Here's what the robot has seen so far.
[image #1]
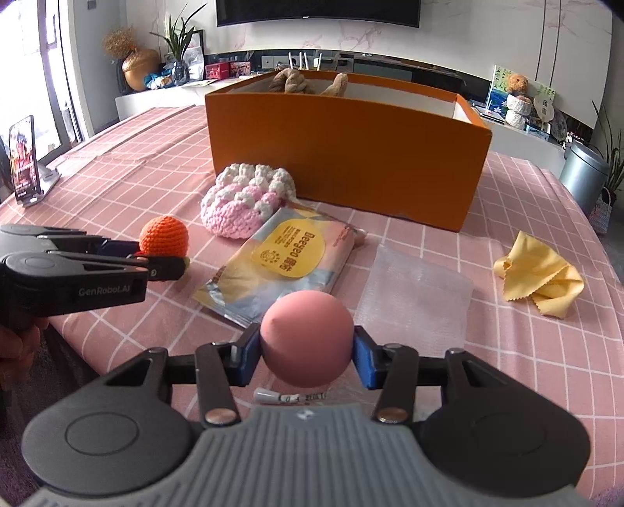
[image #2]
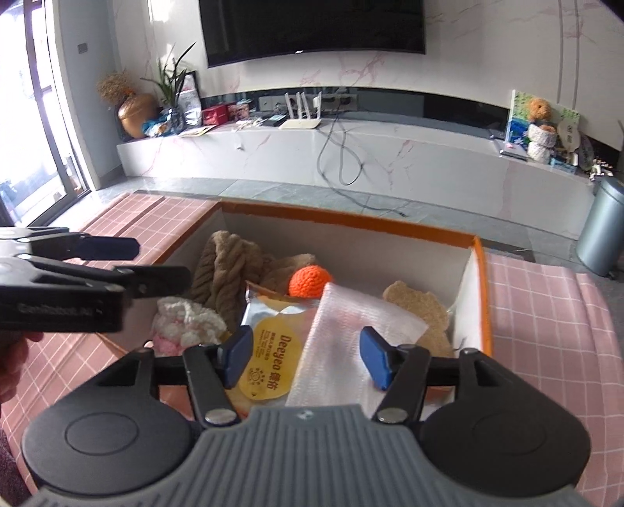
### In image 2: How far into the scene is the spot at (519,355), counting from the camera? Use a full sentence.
The spot at (519,355) lies at roughly 26.1 centimetres from the camera.

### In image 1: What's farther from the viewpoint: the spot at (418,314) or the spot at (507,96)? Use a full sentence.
Of the spot at (418,314) and the spot at (507,96), the one farther from the camera is the spot at (507,96).

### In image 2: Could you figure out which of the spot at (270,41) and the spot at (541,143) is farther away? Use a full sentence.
As for the spot at (270,41) and the spot at (541,143), the farther away is the spot at (270,41).

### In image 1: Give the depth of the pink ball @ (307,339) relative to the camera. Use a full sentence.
The camera sees the pink ball @ (307,339) at a depth of 11.9 centimetres.

